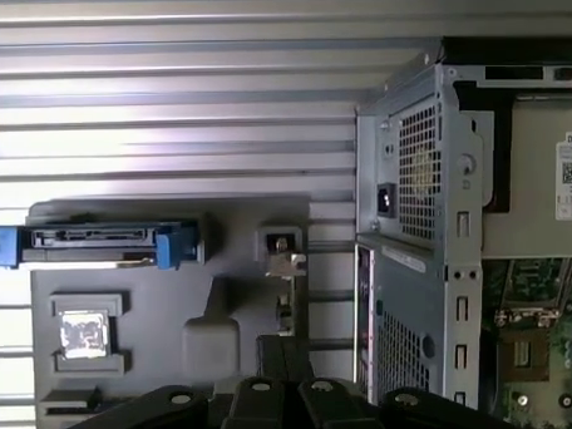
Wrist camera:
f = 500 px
### Of the two, pixel (345, 193) and the hard drive near (70, 247), which one is farther back?
Options: pixel (345, 193) | the hard drive near (70, 247)
pixel (345, 193)

### Which lies at the greater depth: pixel (542, 222) or pixel (157, 174)?
Options: pixel (542, 222) | pixel (157, 174)
pixel (157, 174)

### How much more distant than pixel (434, 172) is pixel (311, 223)?
Options: 5.9 cm | 53.1 cm | 25.5 cm | 12.2 cm
12.2 cm

### Find the distance between pixel (448, 185) and the camera.
Options: 22.7 cm | 39.2 cm
22.7 cm

### Is pixel (247, 20) more distant from the camera than 20 cm?
Options: No | Yes
Yes

